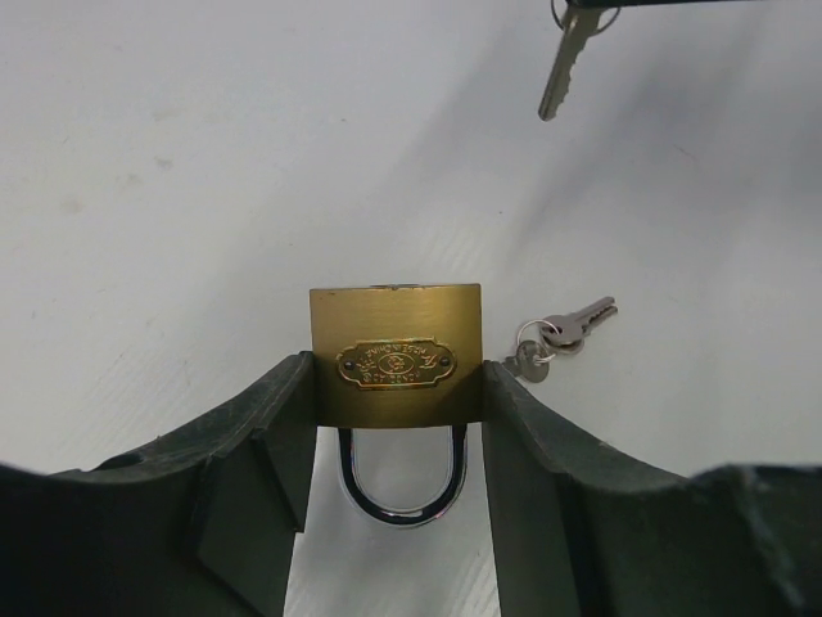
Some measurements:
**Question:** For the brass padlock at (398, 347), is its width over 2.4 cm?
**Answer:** Yes.

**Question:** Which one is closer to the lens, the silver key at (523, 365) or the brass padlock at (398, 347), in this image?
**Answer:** The brass padlock.

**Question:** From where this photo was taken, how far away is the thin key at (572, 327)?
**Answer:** 23.5 cm.

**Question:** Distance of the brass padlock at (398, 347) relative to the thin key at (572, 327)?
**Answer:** 12.4 cm.

